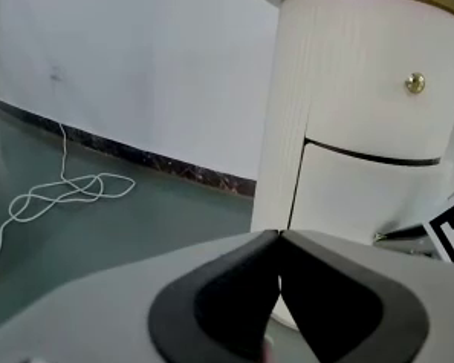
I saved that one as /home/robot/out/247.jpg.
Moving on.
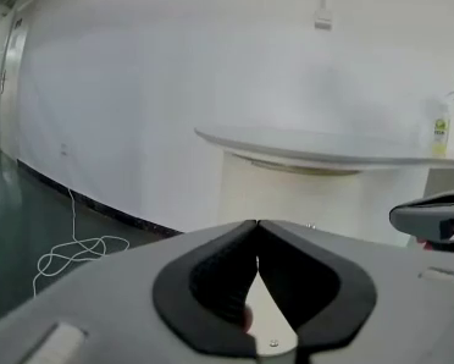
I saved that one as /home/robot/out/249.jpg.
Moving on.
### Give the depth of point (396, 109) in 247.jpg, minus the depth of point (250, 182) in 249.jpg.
-14.1 cm

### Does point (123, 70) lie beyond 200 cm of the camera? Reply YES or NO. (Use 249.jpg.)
NO

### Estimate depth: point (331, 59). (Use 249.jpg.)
64.6 cm

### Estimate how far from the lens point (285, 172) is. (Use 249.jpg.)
33.1 cm

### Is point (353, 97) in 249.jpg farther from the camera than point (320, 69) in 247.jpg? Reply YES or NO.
YES

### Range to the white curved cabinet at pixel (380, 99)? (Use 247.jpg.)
23.9 cm

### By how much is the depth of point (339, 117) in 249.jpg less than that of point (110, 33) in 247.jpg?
23.2 cm

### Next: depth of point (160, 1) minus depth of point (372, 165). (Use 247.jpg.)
52.3 cm

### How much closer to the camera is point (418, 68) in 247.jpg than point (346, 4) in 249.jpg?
31.8 cm

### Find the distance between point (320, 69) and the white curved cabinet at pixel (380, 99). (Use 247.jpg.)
9.3 cm

